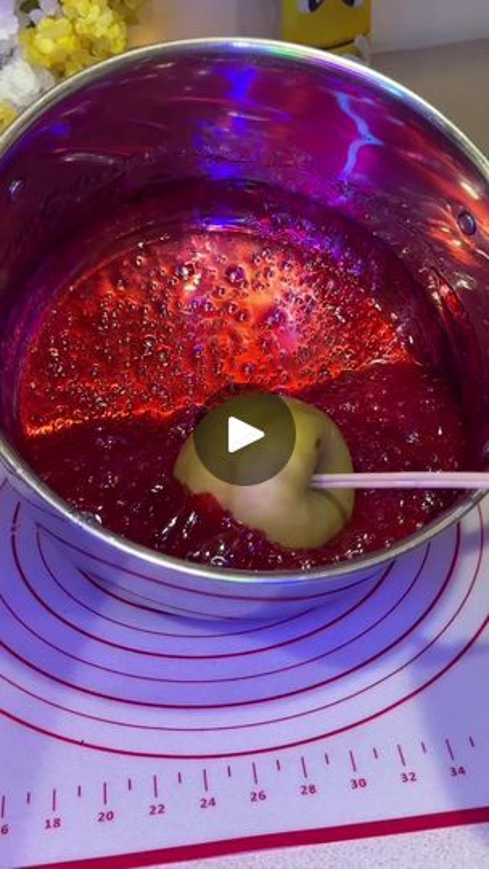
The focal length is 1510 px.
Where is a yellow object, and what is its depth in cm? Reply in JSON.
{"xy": [287, 486], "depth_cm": 59.6}
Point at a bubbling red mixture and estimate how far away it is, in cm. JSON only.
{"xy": [219, 345], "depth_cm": 71.0}
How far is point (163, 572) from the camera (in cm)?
53.9
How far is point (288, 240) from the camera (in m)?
0.747
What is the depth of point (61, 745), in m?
0.573
